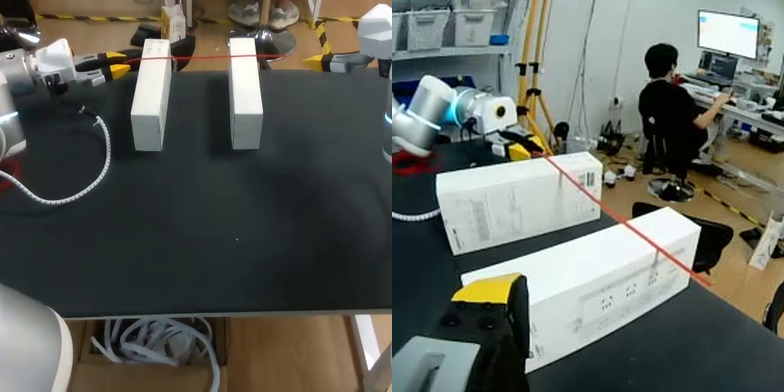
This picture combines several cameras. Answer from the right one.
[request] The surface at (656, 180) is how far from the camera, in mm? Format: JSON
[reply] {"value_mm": 2346}
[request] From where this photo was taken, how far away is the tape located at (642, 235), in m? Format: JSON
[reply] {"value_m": 0.324}
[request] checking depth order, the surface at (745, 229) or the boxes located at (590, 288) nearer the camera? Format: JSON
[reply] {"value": "boxes located at (590, 288)"}
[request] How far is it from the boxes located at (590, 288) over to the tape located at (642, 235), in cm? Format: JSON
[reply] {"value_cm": 8.7}
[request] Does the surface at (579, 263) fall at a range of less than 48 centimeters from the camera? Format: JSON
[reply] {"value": true}
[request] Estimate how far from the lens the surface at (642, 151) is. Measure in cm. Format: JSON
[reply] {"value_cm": 271.6}
